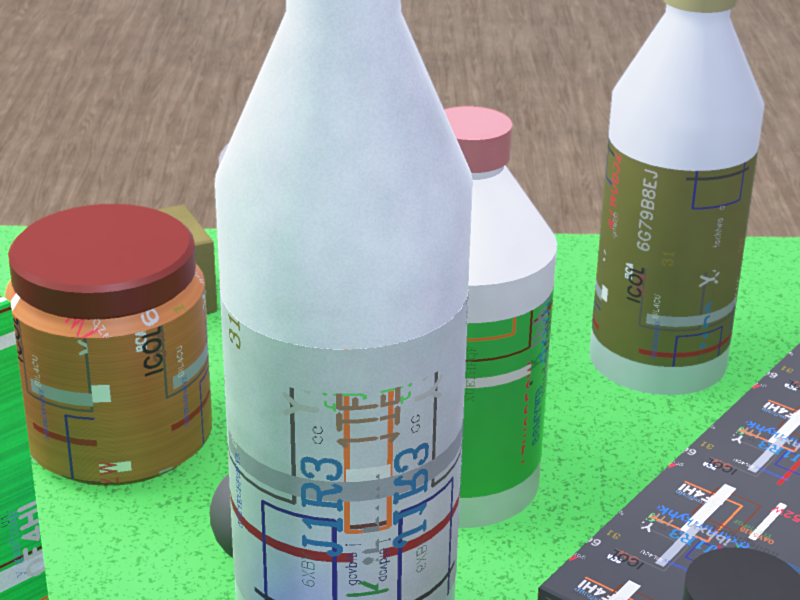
In this image, the depth of the jar at 111,342 is roughly 23.5 in.
The distance between the lens and the spot at 3,456 is 18.2 in.
Between the jar at 111,342 and the spot at 337,550, the distance is 6.2 in.
